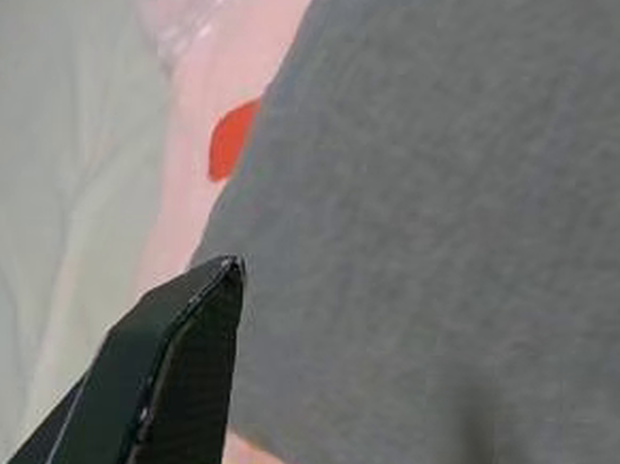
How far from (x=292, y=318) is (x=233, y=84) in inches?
9.44

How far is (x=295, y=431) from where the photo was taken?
0.250 metres

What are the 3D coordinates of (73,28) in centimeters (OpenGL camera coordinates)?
(-24.6, 21.5, -93.4)

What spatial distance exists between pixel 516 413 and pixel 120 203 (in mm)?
611

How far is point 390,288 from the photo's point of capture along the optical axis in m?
0.223

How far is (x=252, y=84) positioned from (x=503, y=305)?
277 millimetres

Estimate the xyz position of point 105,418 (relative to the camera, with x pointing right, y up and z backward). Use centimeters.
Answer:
(-1.8, -1.6, -8.0)

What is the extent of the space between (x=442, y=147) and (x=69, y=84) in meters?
0.740

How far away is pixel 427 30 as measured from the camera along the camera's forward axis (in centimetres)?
23.3

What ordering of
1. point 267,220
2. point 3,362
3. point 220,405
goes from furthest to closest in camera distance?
point 3,362 → point 267,220 → point 220,405

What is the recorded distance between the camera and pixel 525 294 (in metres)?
0.196

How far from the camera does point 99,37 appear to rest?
0.894 meters

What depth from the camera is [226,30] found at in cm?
49.2

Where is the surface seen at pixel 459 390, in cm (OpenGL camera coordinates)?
(3.6, -3.8, -20.6)

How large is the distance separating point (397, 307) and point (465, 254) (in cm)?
2.4

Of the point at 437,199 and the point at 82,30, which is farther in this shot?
the point at 82,30

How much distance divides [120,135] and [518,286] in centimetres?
65.9

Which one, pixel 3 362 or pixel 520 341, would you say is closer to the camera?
pixel 520 341

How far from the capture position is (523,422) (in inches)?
7.65

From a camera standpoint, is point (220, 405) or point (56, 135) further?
point (56, 135)

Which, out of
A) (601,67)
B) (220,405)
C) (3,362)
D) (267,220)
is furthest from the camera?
(3,362)

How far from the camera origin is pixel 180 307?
0.314 feet

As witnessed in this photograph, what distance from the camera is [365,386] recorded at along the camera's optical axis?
0.227 m
